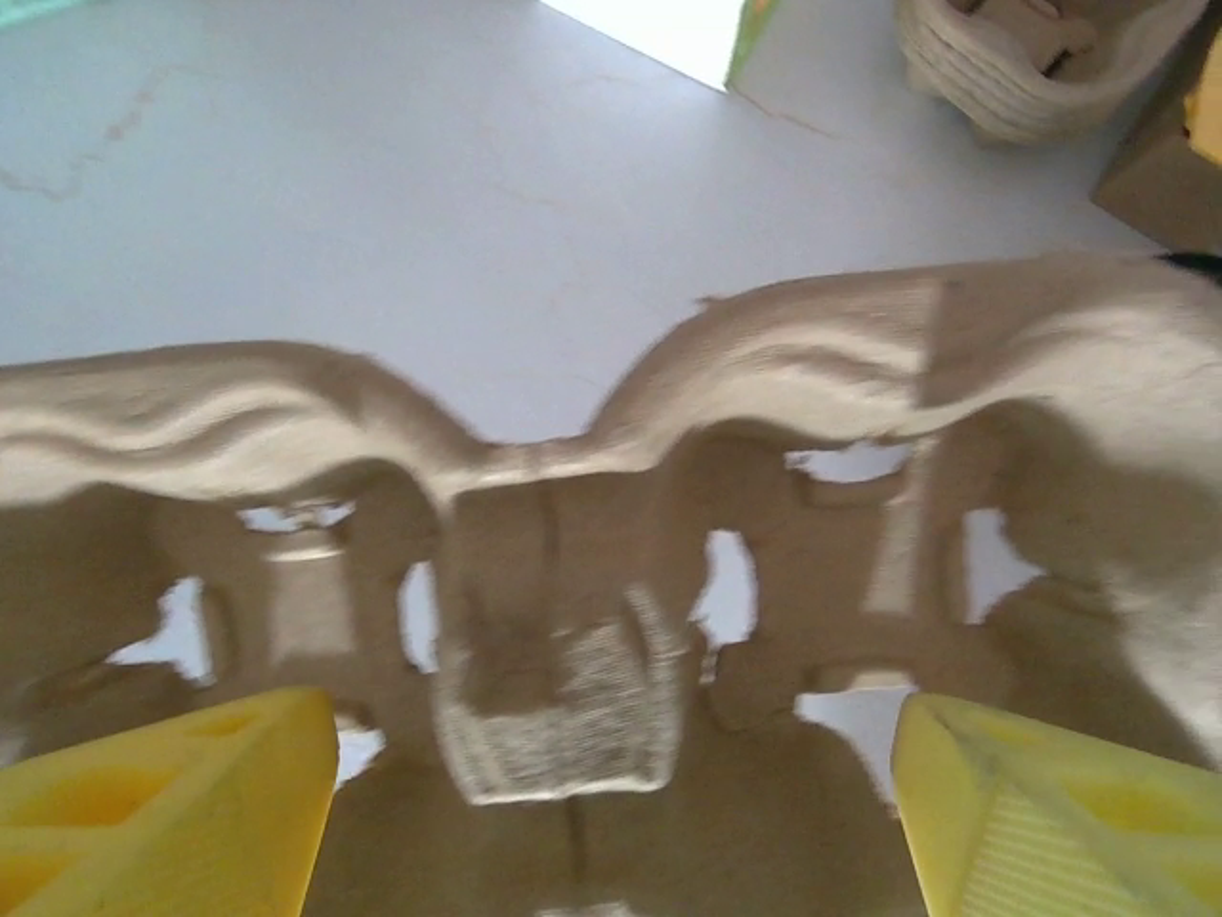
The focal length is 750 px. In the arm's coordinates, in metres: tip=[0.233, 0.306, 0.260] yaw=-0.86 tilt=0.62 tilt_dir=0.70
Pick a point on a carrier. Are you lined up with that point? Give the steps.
Carrier: at (573, 574)
Where the gripper would land, going straight down: (617, 714)
Error right in the image: about -0.006 m
Error up in the image: about 0.019 m
Image right, in the arm's axes = (cos(yaw), sin(yaw)) = (cos(-0.86), sin(-0.86)) = (0.652, -0.758)
Image up, in the arm's axes = (-sin(yaw), cos(yaw)) = (0.758, 0.652)
Move = error right * image right + error up * image up = -0.006 * (0.652, -0.758) + 0.019 * (0.758, 0.652) = (0.010, 0.017) m
Target = tip + move = (0.233, 0.306) + (0.010, 0.017) = (0.243, 0.323) m
Distance to move = sqrt(0.010^2 + 0.017^2) = 0.01972 m
Lined up (within 0.02 m)? 0.01972 < 0.02, so yes
